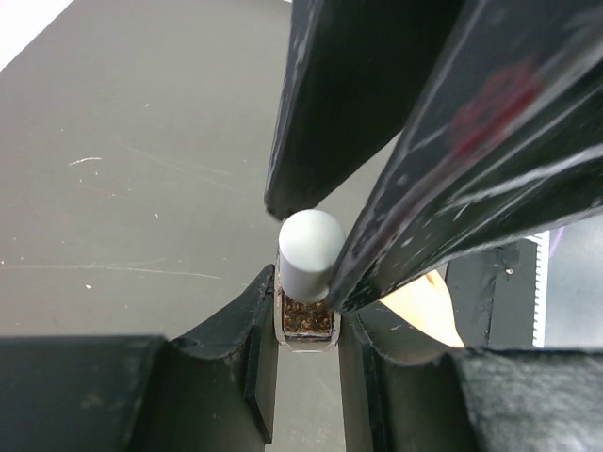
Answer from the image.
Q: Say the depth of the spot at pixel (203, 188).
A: 494 mm
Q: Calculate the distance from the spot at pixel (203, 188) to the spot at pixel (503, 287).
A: 410 mm
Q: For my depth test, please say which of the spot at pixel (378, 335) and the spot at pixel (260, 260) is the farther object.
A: the spot at pixel (260, 260)
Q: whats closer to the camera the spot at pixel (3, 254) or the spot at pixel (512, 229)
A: the spot at pixel (512, 229)
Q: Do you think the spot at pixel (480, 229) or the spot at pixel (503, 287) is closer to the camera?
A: the spot at pixel (480, 229)
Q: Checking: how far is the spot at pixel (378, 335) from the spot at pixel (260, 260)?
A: 384 mm
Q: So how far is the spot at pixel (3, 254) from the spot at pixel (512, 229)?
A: 540 mm
